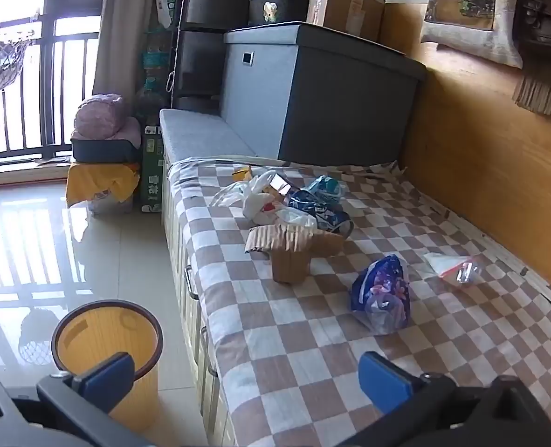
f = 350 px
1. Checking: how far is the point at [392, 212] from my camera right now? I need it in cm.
72 cm
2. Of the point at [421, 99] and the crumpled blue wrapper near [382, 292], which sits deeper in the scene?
The point at [421, 99]
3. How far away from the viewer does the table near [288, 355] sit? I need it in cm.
32 cm
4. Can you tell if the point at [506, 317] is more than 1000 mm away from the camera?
No
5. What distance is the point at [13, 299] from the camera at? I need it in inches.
38 in
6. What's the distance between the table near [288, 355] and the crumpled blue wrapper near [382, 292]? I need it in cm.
13 cm
